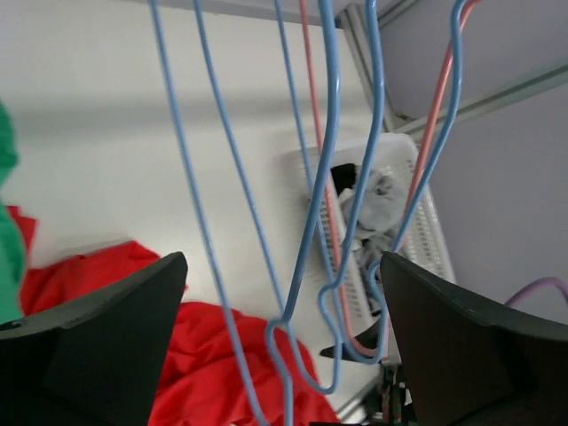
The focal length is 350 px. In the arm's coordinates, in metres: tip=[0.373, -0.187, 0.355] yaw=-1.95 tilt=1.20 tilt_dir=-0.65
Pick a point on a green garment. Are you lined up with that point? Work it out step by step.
Green garment: at (12, 252)
Where the gripper would land if it went straight down: (126, 286)
Gap right in the image ≈ -0.115 m
Gap up in the image ≈ 0.029 m
Image right, in the arm's axes = (cos(yaw), sin(yaw)) = (cos(-1.95), sin(-1.95)) = (-0.370, -0.929)
Image up, in the arm's axes = (-sin(yaw), cos(yaw)) = (0.929, -0.370)
Move = gap right × image right + gap up × image up = -0.115 × (-0.370, -0.929) + 0.029 × (0.929, -0.370) = (0.069, 0.096) m
New position = tip + move = (0.373, -0.187) + (0.069, 0.096) = (0.442, -0.091) m
Distance to move = √(0.069² + 0.096²) = 0.118 m
Lined up (within 0.02 m)? 0.118 ≥ 0.02, so no
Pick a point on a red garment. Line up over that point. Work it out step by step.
Red garment: at (201, 392)
Where the gripper would land if it went straight down: (126, 286)
Gap right in the image ≈ 0.087 m
Gap up in the image ≈ -0.125 m
Image right, in the arm's axes = (cos(yaw), sin(yaw)) = (cos(-1.95), sin(-1.95)) = (-0.370, -0.929)
Image up, in the arm's axes = (-sin(yaw), cos(yaw)) = (0.929, -0.370)
Move = gap right × image right + gap up × image up = 0.087 × (-0.370, -0.929) + (-0.125) × (0.929, -0.370) = (-0.148, -0.035) m
New position = tip + move = (0.373, -0.187) + (-0.148, -0.035) = (0.225, -0.222) m
Distance to move = √((-0.148)² + (-0.035)²) = 0.152 m
Lined up already (within 0.02 m)? 0.152 ≥ 0.02, so no
